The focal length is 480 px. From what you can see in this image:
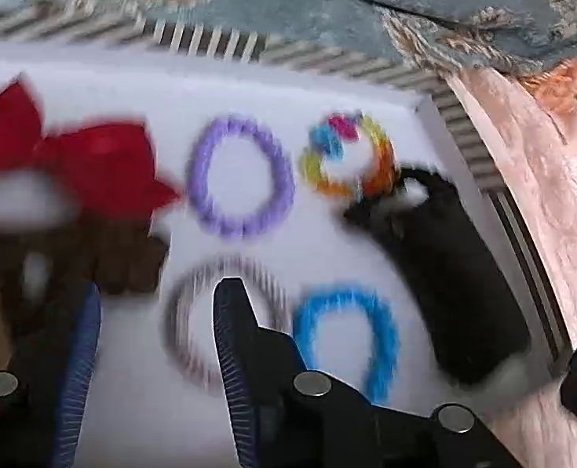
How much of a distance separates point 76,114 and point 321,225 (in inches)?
5.46

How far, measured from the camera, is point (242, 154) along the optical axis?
0.255m

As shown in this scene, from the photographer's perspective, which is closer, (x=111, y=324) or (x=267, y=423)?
(x=267, y=423)

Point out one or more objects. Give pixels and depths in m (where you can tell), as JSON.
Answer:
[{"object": "rainbow bracelet", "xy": [347, 157]}, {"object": "silver-lilac band", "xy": [180, 317]}, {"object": "blue bead bracelet", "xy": [347, 337]}, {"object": "red bow", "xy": [72, 161], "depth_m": 0.184}, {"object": "purple bead bracelet", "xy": [241, 186]}]

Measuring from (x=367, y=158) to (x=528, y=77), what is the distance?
0.281 m

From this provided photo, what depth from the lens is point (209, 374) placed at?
0.616ft

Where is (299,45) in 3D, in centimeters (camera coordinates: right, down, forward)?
(1.0, -11.2, 27.6)

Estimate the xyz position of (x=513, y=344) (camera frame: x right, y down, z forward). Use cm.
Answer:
(12.0, 5.9, 22.9)

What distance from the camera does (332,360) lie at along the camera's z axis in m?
0.215

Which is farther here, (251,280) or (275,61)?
(275,61)

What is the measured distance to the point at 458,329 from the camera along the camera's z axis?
9.17 inches

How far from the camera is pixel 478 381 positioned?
226 millimetres

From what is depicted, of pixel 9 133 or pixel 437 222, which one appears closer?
pixel 9 133

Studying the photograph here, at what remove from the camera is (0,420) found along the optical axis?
0.063m

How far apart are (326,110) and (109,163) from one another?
15.9 centimetres

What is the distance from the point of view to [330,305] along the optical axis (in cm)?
22.6

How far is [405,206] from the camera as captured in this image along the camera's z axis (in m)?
0.251

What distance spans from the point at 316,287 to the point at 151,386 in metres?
0.092
